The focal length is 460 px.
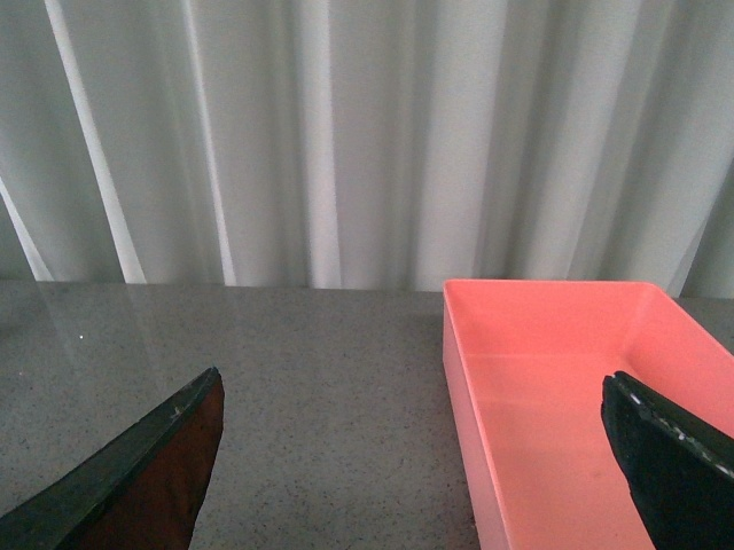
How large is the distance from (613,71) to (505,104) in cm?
12.8

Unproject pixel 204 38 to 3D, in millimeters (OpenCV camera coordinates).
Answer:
(-191, -288, 536)

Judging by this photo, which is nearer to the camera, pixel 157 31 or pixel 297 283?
pixel 157 31

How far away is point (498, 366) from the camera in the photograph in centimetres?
55.7

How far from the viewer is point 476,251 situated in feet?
2.251

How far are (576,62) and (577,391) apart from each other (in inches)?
15.66

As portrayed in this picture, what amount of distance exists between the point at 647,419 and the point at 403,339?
1.721 ft

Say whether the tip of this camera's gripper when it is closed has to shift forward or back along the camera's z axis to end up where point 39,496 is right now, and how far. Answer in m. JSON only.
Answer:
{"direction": "back", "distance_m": 0.036}

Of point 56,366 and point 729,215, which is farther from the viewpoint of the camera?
point 729,215

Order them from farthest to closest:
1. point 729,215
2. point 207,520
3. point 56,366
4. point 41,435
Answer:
1. point 729,215
2. point 56,366
3. point 41,435
4. point 207,520

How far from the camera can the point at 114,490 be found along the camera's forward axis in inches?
2.58

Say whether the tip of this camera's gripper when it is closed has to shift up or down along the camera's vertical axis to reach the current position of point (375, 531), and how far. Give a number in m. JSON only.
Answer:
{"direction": "down", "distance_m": 0.185}

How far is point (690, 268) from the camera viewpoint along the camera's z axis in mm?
704

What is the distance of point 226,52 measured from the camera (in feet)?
1.822

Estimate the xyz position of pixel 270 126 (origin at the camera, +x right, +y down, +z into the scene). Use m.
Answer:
(-0.133, -0.213, 0.628)

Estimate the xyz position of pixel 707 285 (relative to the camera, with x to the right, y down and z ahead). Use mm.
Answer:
(539, 8, 716)

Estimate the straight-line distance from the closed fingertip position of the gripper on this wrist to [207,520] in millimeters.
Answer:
366

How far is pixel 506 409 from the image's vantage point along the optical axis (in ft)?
1.623

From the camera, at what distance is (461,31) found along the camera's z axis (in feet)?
1.765

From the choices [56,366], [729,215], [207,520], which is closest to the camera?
[207,520]

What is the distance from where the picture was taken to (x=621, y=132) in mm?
602

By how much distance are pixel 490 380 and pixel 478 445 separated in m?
0.218

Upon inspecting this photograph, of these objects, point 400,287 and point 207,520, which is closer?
point 207,520

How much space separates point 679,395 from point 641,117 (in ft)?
1.193

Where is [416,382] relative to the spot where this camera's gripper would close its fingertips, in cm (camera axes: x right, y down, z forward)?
(5.1, 9.6, 43.3)

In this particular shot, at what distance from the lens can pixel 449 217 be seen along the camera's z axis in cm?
66.3

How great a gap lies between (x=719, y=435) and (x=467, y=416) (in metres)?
0.317
